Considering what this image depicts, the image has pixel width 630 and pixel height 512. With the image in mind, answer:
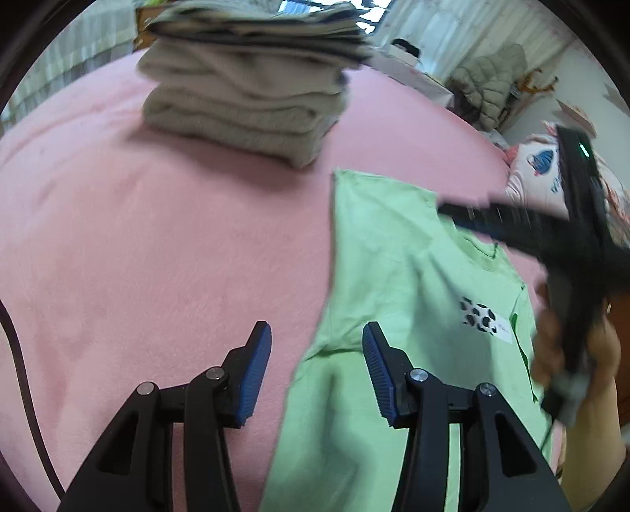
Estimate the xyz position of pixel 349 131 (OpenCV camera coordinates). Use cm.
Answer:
(5.6, -21.7, 34.3)

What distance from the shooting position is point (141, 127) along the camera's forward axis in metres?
0.198

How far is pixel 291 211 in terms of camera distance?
0.207 meters

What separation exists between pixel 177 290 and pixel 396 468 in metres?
0.194

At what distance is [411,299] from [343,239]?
0.262 feet

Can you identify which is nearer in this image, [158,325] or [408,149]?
[158,325]

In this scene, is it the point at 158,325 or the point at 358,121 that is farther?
the point at 358,121

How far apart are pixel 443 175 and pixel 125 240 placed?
0.503 meters

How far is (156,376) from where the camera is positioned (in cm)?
10.7

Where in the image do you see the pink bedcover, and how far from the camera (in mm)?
(157, 236), 150 mm

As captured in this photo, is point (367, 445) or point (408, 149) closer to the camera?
point (367, 445)

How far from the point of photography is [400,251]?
22.5cm

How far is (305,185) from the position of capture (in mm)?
232

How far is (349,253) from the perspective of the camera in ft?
0.652

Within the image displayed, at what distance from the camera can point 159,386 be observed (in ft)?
0.344

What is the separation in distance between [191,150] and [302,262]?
0.164 meters

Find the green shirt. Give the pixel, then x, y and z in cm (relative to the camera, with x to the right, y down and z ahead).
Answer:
(398,275), at (7.5, 0.8, 20.7)

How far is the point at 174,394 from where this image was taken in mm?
66

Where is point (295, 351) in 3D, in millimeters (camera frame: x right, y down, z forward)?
(-12, 53, 147)
